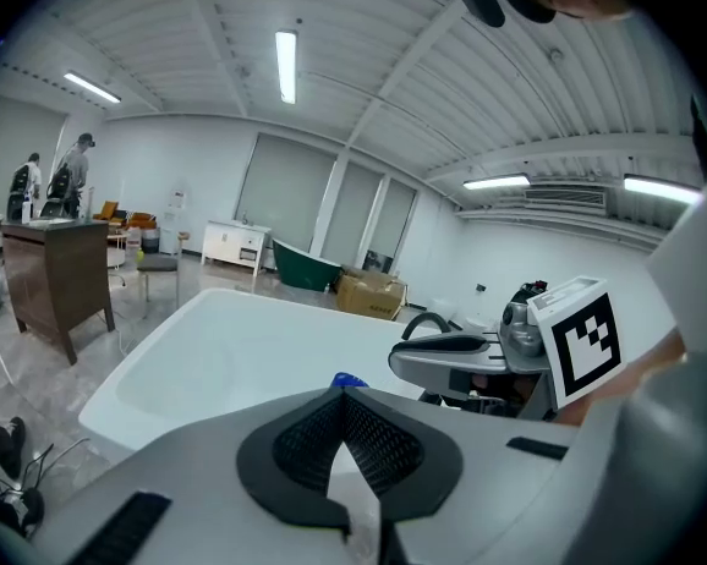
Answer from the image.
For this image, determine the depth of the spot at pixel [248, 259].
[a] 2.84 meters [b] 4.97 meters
[a]
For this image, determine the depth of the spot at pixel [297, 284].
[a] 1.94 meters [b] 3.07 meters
[b]
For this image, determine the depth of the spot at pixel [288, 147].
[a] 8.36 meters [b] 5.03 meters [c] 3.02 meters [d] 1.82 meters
[c]
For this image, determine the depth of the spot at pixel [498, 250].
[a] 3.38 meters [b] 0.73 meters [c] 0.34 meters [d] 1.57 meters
[a]
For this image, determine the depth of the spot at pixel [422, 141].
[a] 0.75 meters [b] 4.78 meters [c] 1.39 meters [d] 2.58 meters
[d]
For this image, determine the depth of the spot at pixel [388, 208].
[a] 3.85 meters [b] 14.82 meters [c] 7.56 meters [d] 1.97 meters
[a]
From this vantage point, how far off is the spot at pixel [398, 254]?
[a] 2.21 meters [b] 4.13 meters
[b]
